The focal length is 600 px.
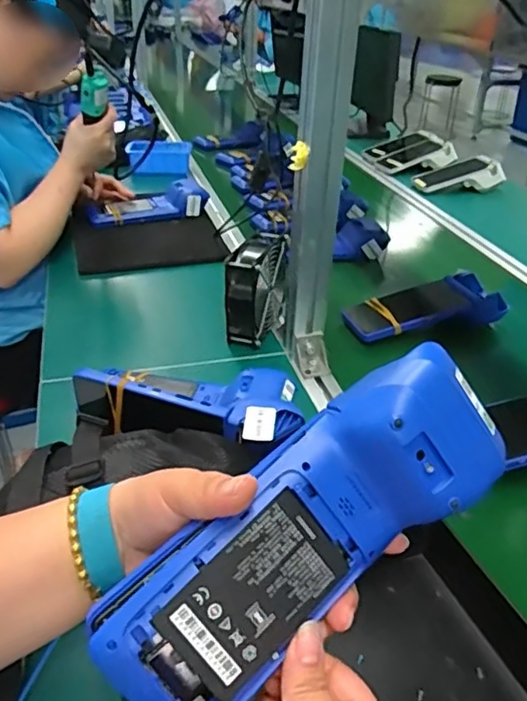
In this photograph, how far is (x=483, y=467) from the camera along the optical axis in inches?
12.08

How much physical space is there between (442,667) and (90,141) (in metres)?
0.88

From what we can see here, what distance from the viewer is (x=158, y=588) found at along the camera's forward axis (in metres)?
0.28

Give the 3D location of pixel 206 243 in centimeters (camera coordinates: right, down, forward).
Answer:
(-10.2, -19.4, 107.4)

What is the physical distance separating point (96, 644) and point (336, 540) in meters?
0.12

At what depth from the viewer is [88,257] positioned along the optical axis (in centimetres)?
107.0

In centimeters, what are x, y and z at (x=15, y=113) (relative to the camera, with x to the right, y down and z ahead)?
(-40.4, -38.6, 96.5)

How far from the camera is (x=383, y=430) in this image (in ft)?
0.97

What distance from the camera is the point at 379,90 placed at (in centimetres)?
166.6

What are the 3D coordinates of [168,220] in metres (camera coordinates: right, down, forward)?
(-0.178, -0.244, 1.116)

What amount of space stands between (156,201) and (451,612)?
89.5 cm

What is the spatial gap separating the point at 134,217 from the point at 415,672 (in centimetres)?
89.9

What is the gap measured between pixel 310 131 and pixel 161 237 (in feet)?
1.74

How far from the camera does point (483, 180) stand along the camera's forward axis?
135.3cm

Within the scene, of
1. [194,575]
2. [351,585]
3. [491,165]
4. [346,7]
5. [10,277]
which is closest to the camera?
[194,575]

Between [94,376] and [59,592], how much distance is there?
10.27 inches

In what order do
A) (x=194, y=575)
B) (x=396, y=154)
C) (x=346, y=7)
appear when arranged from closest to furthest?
(x=194, y=575)
(x=346, y=7)
(x=396, y=154)

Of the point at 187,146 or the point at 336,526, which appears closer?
the point at 336,526

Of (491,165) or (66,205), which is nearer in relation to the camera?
(66,205)

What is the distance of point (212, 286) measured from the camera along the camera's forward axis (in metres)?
0.96

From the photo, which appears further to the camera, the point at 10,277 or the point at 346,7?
the point at 10,277

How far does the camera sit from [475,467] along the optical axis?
30.4cm

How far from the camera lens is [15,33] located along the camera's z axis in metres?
0.92
